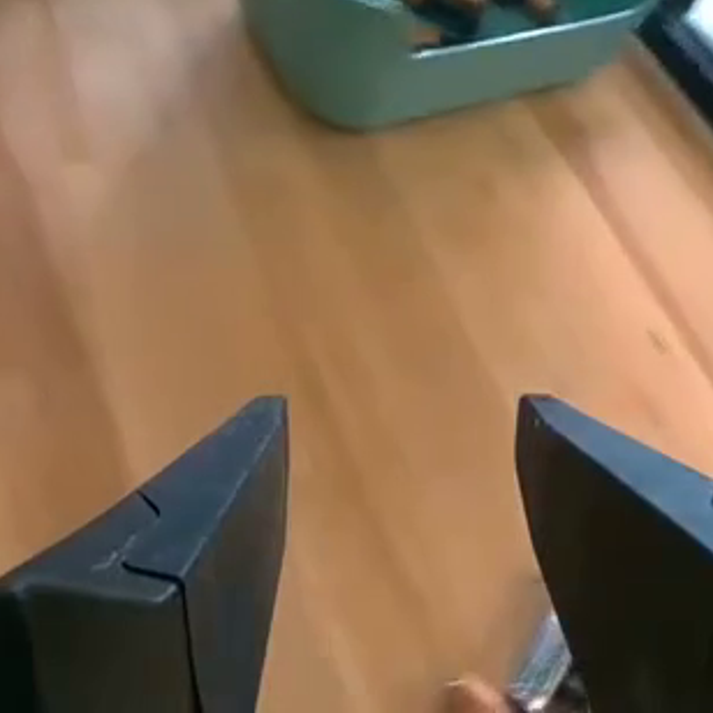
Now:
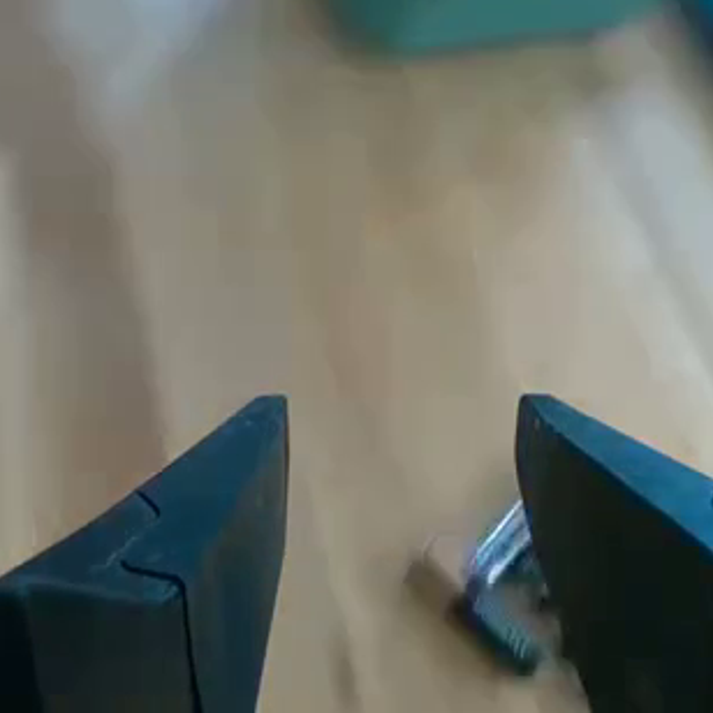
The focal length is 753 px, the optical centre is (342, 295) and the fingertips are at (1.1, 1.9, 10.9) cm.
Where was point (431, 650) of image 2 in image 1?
out of view
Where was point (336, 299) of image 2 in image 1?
[322, 391]
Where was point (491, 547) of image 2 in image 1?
[531, 675]
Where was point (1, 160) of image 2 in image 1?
out of view
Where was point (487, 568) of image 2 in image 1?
[529, 698]
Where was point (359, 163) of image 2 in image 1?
[334, 243]
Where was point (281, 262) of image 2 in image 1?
[259, 357]
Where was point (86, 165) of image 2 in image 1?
[46, 275]
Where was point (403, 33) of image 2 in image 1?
[370, 110]
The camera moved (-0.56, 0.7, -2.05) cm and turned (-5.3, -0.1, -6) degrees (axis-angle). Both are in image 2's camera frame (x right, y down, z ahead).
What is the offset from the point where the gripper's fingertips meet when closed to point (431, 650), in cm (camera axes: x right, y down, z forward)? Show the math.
Same point in image 1: out of view, so can't triangulate
Depth ≈ 23.5 cm
Right of the camera = (x - centre x) · depth / focal length = (431 - 342) · 23.5 / 753 = 2.8 cm
Down from the camera = (y - centre y) · depth / focal length = (650 - 295) · 23.5 / 753 = 11.1 cm
Offset = (right, down, depth) - fingertips = (2.8, 11.1, 23.5) - (1.1, 1.9, 10.9) = (1.7, 9.2, 12.6) cm
Is that point where the fingertips would close? no
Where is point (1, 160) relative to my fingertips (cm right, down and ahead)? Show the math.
Same point in image 1: out of view, so can't triangulate
Depth ≈ 28.2 cm
Right of the camera = (x - centre x) · depth / focal length = (1 - 342) · 28.2 / 753 = -12.8 cm
Down from the camera = (y - centre y) · depth / focal length = (160 - 295) · 28.2 / 753 = -5.1 cm
Offset = (right, down, depth) - fingertips = (-12.8, -5.1, 28.2) - (1.1, 1.9, 10.9) = (-13.9, -7.0, 17.3) cm
Is that point where the fingertips would close? no
